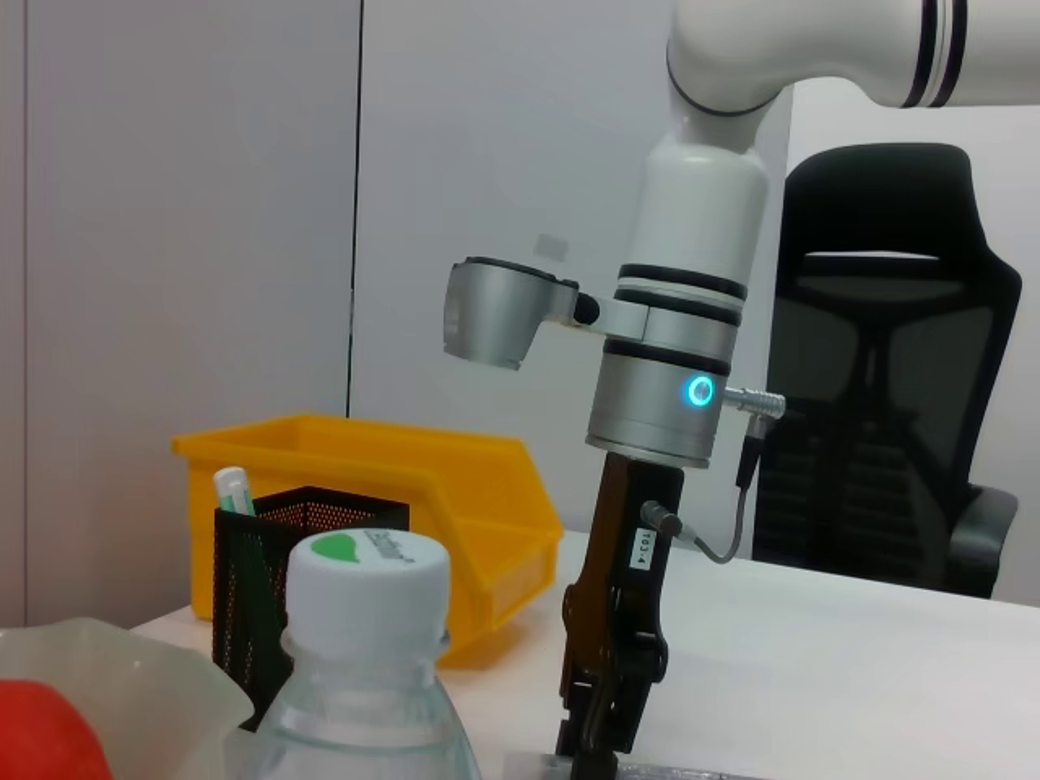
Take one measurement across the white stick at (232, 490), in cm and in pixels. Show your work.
True size: about 2.2 cm
Edge pixels: (229, 469), (237, 512)
Size in the image = sqrt((237 - 229)^2 + (512 - 469)^2) = 44 px
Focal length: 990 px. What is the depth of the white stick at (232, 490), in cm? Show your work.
Distance from the camera = focal length * true size / size in the image = 990 * 2.2 / 44 = 49.5 cm
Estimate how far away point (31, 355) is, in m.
0.593
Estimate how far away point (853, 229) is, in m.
1.749
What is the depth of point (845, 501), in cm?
168.6
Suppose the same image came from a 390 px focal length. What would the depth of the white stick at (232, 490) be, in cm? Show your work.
Distance from the camera = focal length * true size / size in the image = 390 * 2.2 / 44 = 19.5 cm
